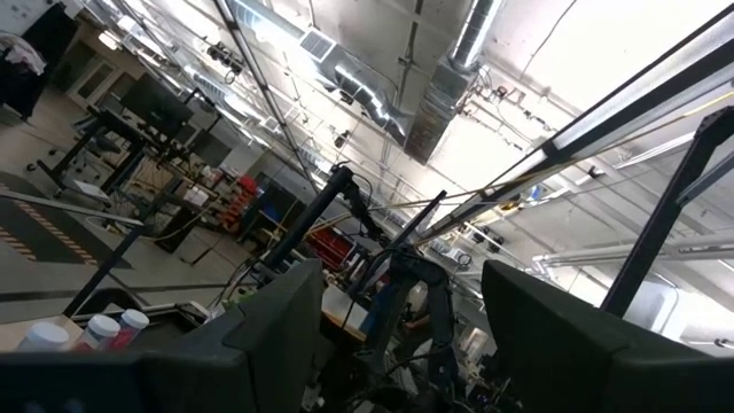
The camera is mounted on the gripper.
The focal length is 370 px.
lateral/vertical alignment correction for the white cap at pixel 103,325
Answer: 26.3 centimeters left, then 16.6 centimeters down.
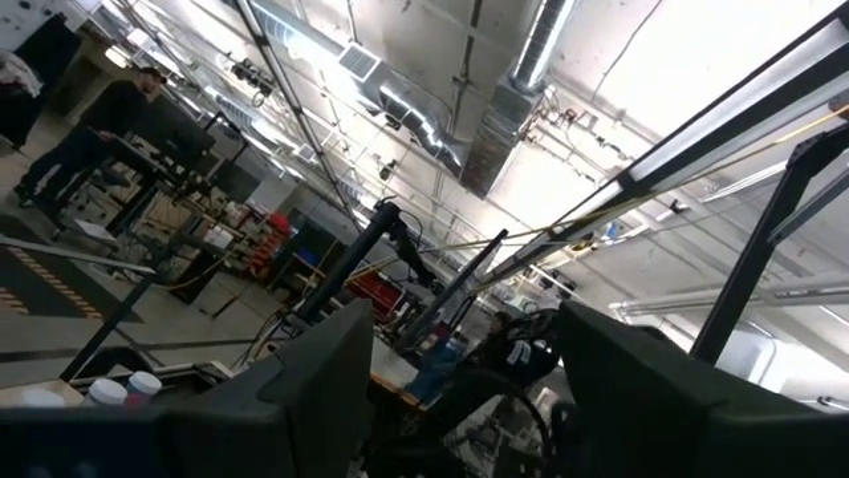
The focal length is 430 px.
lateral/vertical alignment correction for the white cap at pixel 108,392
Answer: 26.9 centimeters left, then 17.5 centimeters down.
